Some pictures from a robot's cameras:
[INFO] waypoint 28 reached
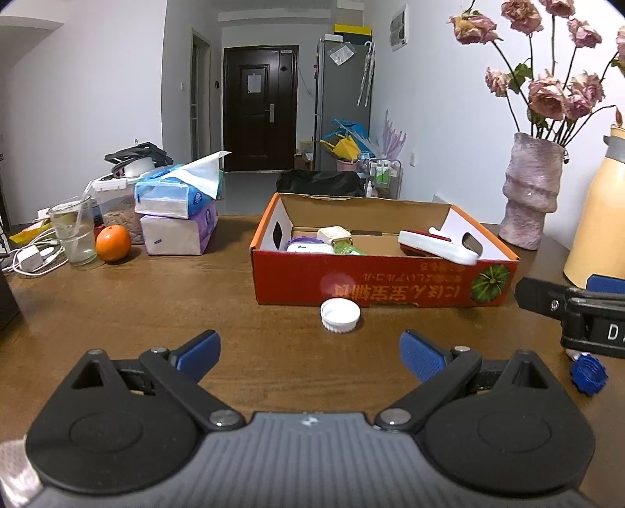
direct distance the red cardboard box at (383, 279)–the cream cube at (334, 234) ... 5.7 inches
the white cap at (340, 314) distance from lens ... 11.7 inches
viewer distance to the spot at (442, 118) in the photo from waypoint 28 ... 51.3 inches
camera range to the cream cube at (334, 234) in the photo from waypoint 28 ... 17.0 inches
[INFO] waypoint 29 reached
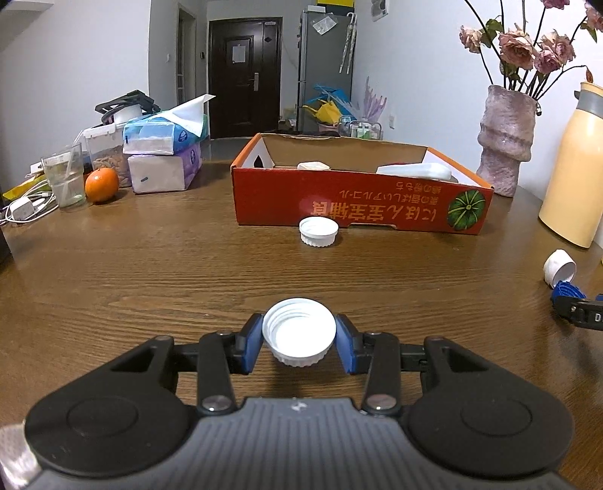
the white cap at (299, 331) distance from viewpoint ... 5.6 inches
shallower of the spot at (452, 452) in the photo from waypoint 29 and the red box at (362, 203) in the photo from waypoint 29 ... the spot at (452, 452) in the photo from waypoint 29
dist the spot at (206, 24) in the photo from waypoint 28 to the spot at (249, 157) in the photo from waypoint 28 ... 89.9 inches
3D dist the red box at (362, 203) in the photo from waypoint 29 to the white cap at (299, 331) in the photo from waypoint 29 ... 8.0 inches
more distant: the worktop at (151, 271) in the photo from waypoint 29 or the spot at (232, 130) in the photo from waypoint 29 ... the spot at (232, 130) in the photo from waypoint 29
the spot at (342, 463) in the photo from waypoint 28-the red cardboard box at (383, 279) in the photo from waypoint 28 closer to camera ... the spot at (342, 463) in the photo from waypoint 28
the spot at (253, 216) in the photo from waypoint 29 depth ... 12.5 inches
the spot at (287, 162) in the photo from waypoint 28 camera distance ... 178.1 inches
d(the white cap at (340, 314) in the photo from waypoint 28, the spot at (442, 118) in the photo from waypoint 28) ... 57.2 inches
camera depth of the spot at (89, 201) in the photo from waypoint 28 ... 15.3 inches
